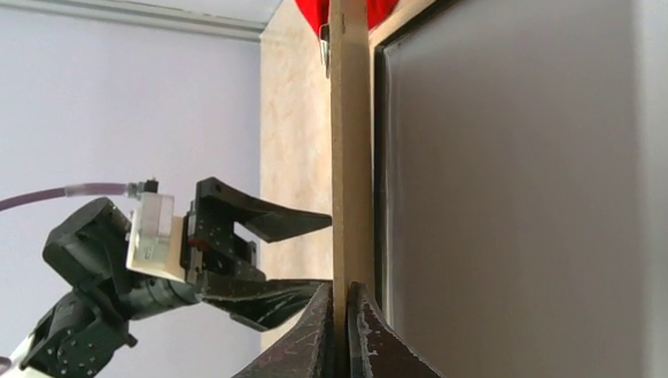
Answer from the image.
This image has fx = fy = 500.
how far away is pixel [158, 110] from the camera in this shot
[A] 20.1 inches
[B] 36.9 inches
B
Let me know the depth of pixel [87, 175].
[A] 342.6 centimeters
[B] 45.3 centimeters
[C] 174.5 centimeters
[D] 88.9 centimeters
D
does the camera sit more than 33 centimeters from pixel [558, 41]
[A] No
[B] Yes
A
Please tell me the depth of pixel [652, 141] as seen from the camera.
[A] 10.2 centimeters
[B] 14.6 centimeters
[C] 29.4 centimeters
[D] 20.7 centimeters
D
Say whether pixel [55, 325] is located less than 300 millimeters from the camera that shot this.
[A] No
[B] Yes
A
